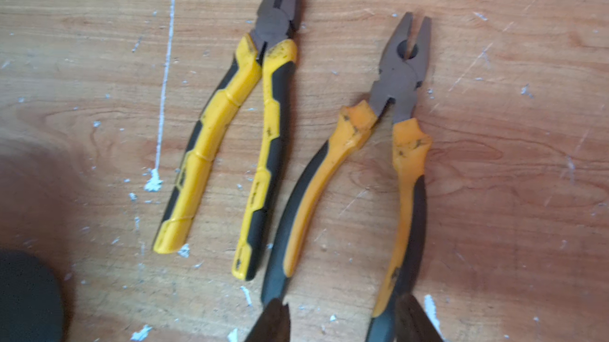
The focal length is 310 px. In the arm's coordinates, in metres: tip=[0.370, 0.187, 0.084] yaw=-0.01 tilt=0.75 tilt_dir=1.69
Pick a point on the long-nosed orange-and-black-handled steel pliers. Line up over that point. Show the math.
Long-nosed orange-and-black-handled steel pliers: at (404, 60)
Where the gripper would land: (358, 281)
Error right in the picture ≈ 0.027 m
Error up in the picture ≈ 0.108 m
Picture right, in the arm's axes = (cos(yaw), sin(yaw)) = (cos(-0.01), sin(-0.01)) = (1.000, -0.010)
Picture up, in the arm's axes = (-sin(yaw), cos(yaw)) = (0.010, 1.000)
Move = error right * picture right + error up * picture up = 0.027 * (1.000, -0.010) + 0.108 * (0.010, 1.000) = (0.028, 0.108) m
Goal = tip + move = (0.370, 0.187) + (0.028, 0.108) = (0.398, 0.295) m
Length of the move = sqrt(0.028^2 + 0.108^2) = 0.112 m
Lined up before moving (within 0.02 m)? 0.112 >= 0.02, so no
